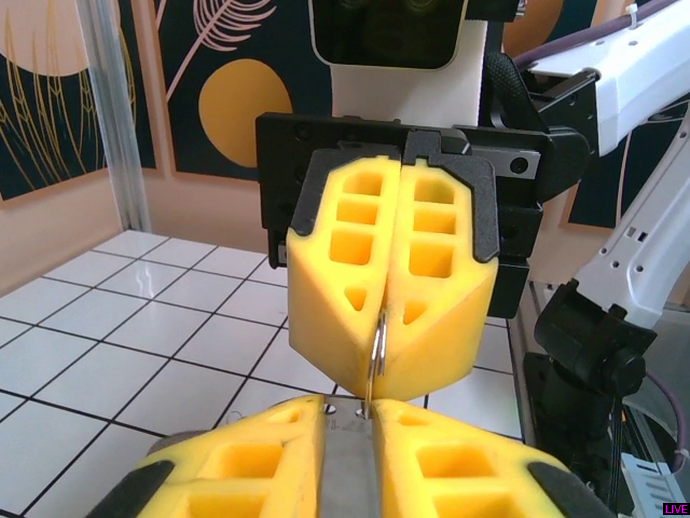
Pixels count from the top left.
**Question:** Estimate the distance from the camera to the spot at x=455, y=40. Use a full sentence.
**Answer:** The spot at x=455, y=40 sits 12.2cm from the camera.

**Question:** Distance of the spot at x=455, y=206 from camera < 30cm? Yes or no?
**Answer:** Yes.

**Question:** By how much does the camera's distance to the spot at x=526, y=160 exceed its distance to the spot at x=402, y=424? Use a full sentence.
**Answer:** Along the optical axis, the spot at x=526, y=160 is offset behind the spot at x=402, y=424 by 6.9cm.

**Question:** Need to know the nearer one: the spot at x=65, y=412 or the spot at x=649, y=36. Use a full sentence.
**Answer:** Comparing the spot at x=65, y=412 and the spot at x=649, y=36, the smaller distance from the camera belongs to the spot at x=649, y=36.

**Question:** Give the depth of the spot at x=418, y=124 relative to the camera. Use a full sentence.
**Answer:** The spot at x=418, y=124 has a depth from the camera of 15.3cm.

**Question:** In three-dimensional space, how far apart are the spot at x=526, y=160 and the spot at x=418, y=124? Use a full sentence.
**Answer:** The 3D distance between the spot at x=526, y=160 and the spot at x=418, y=124 comes to 3.9cm.

